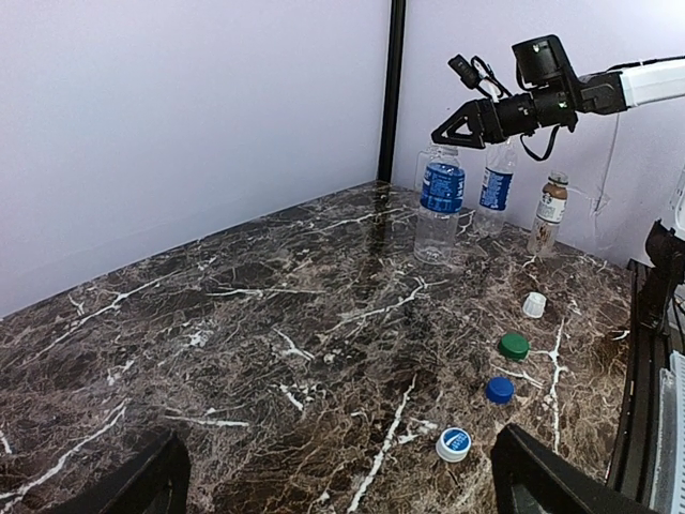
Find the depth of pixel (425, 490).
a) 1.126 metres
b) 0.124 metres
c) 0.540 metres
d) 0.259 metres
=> d) 0.259 metres
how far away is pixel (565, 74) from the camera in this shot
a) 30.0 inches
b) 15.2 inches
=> b) 15.2 inches
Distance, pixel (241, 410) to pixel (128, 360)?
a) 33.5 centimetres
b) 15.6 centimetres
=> b) 15.6 centimetres
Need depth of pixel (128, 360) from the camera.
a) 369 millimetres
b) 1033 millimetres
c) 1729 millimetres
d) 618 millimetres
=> a) 369 millimetres
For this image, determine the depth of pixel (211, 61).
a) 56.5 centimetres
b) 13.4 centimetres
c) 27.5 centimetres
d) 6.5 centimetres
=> a) 56.5 centimetres
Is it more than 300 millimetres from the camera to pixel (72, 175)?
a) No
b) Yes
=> b) Yes
